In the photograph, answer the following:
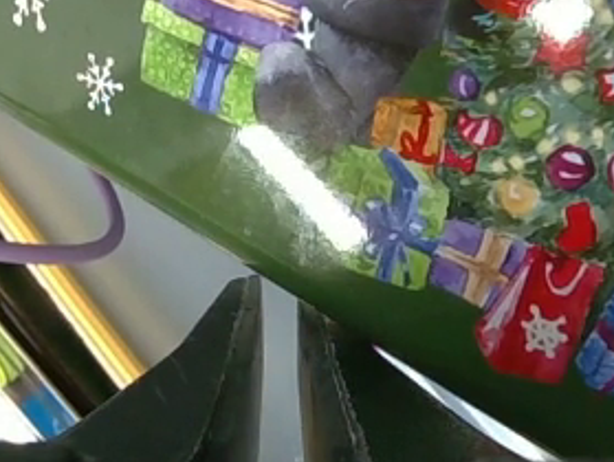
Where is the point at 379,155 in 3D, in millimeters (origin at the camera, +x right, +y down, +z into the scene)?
(8, -9, 99)

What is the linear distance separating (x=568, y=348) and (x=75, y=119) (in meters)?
0.072

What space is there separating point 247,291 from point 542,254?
0.056m

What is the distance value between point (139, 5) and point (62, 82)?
0.71 inches

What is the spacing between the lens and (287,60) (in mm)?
101

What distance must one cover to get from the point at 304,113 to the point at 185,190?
2.2 centimetres

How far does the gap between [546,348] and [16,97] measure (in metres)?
0.082

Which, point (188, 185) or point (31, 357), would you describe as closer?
point (188, 185)

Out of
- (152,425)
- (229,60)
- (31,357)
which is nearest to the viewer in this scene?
(152,425)

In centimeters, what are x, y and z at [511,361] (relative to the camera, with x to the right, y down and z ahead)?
(2.2, 1.4, 9.6)

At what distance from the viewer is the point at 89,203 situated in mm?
453

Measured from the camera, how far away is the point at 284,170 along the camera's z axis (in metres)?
0.106

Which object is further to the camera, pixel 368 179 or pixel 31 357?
pixel 31 357

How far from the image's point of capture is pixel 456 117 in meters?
0.093

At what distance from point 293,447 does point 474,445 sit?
340 millimetres

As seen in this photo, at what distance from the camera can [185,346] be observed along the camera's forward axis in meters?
0.109

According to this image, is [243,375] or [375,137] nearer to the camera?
[375,137]

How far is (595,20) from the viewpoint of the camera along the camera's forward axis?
8.3cm

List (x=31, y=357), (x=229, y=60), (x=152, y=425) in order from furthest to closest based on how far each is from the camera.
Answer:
(x=31, y=357) > (x=229, y=60) > (x=152, y=425)

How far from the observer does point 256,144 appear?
10.7cm

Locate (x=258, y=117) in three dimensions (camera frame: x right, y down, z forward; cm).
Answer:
(-0.6, -1.4, 10.5)

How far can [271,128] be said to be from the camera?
0.105 m

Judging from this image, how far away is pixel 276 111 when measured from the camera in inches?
4.08
